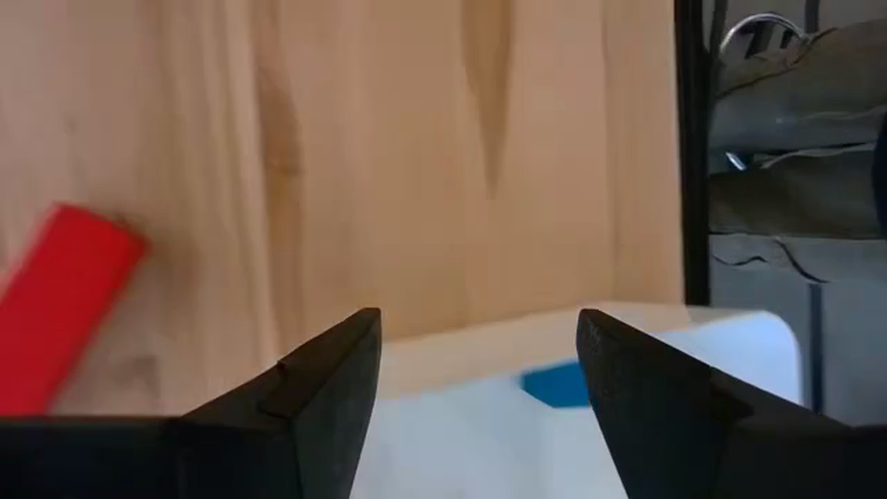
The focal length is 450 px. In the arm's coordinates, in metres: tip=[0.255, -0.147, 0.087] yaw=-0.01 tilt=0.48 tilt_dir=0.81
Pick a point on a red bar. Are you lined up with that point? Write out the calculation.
Red bar: pixel (63, 305)
Going straight down, the gripper lands at: (396, 295)
Error right in the picture ≈ -0.120 m
Error up in the picture ≈ 0.002 m
Picture right, in the arm's axes = (cos(yaw), sin(yaw)) = (cos(-0.01), sin(-0.01)) = (1.000, -0.010)
Picture up, in the arm's axes = (-sin(yaw), cos(yaw)) = (0.010, 1.000)
Move = error right × picture right + error up × picture up = -0.120 × (1.000, -0.010) + 0.002 × (0.010, 1.000) = (-0.120, 0.003) m
Target = tip + move = (0.255, -0.147) + (-0.120, 0.003) = (0.135, -0.144) m
Distance to move = √((-0.120)² + 0.003²) = 0.120 m
Lined up (within 0.02 m)? 0.120 ≥ 0.02, so no
